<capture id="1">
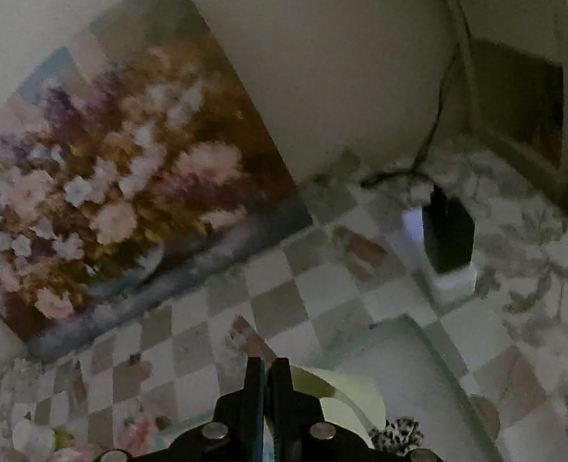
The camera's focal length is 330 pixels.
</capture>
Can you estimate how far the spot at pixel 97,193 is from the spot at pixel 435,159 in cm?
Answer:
49.2 cm.
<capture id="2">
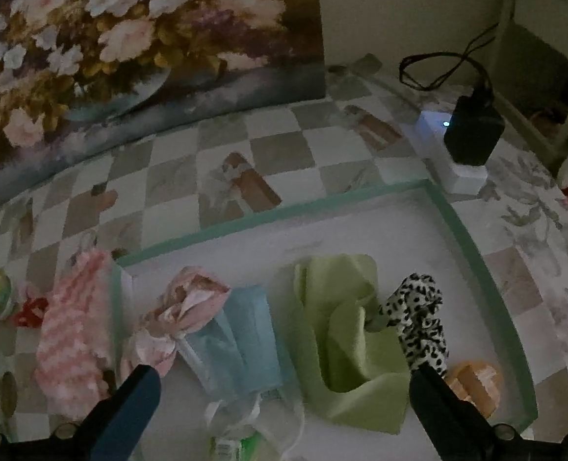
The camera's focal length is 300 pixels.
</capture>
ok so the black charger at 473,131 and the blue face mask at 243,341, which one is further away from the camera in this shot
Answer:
The black charger.
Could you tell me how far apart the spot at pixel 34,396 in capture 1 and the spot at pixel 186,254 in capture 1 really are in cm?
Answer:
45.4 cm.
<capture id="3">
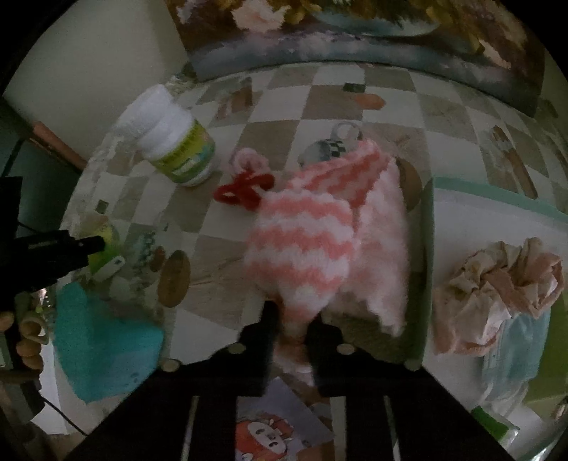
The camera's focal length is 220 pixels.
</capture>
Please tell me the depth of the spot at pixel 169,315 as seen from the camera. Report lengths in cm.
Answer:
16.6 cm.
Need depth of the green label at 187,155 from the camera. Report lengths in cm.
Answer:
15.9 cm.
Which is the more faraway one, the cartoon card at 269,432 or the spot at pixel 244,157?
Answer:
The spot at pixel 244,157.
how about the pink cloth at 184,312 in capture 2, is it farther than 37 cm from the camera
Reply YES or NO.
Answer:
NO.
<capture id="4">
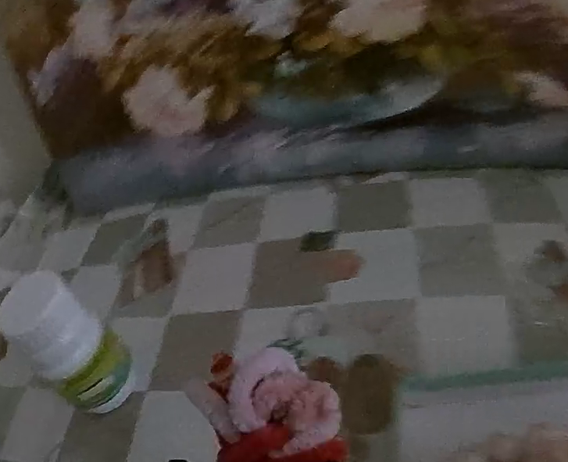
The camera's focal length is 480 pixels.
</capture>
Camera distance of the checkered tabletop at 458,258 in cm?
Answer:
32.7 cm.
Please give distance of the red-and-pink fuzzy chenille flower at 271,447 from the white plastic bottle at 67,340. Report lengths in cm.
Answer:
19.9 cm.
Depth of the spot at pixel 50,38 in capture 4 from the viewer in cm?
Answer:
40.5 cm.
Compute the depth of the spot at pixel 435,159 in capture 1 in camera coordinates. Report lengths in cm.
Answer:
45.8 cm.
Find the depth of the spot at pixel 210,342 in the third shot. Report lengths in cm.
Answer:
15.0 cm.
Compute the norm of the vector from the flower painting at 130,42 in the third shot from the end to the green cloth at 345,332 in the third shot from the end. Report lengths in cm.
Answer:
39.9 cm.
